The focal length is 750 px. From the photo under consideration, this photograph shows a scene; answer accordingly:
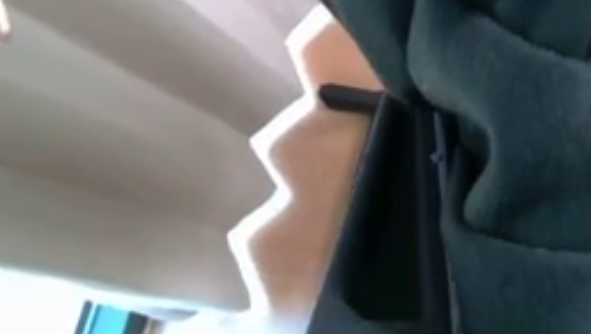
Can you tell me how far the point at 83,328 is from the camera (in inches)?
53.97

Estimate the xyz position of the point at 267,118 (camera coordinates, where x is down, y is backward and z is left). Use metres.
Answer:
(-0.085, -1.312, 0.041)

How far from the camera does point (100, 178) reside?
3.316 ft

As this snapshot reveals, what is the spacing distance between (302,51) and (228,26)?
1.090 ft

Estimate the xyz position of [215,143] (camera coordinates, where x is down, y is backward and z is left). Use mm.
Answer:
(-37, -1183, 117)

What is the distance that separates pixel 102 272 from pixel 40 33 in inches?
11.55

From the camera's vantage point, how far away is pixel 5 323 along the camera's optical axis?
1239 mm

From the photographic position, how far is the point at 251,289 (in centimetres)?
130.7

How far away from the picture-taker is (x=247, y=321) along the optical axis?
1296 mm

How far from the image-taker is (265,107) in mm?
1282

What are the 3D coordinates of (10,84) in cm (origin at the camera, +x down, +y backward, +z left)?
(-8.6, -80.9, 28.5)

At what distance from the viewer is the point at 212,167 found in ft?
3.73

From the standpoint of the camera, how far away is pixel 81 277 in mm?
921

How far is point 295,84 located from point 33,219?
53.5 cm

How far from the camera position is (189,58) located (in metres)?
1.09
